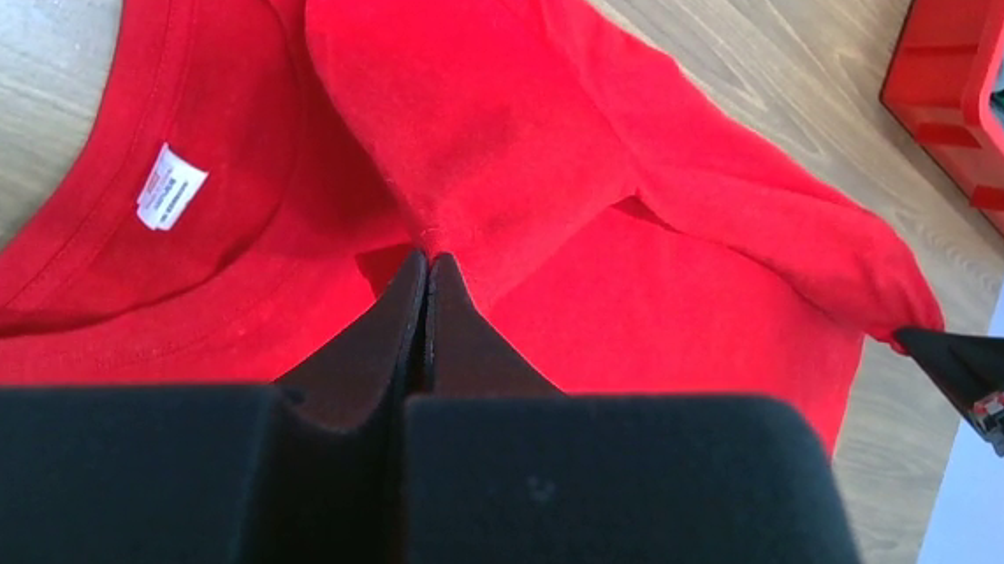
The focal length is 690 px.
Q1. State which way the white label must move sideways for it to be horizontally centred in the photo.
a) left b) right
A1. b

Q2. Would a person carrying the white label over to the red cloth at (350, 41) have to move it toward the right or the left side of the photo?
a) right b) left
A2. a

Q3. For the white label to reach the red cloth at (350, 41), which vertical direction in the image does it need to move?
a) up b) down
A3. a

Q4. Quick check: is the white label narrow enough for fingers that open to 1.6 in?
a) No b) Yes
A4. b

